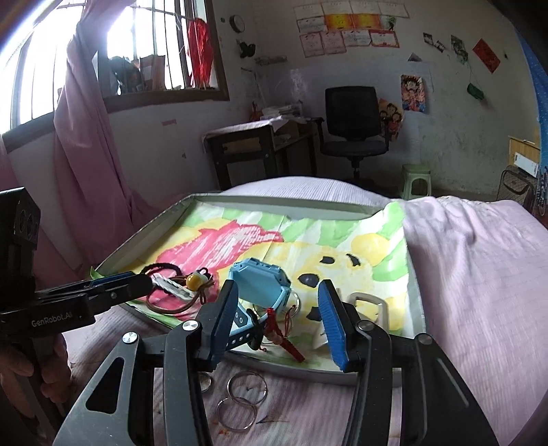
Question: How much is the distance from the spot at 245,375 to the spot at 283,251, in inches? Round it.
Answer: 6 inches

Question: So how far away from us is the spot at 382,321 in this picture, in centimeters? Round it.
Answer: 13 centimeters

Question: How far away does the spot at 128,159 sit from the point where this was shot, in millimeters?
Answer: 635 millimeters

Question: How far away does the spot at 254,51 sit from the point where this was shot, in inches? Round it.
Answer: 49 inches

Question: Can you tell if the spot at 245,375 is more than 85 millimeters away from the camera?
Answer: yes

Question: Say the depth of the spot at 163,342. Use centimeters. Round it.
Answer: 7 centimeters

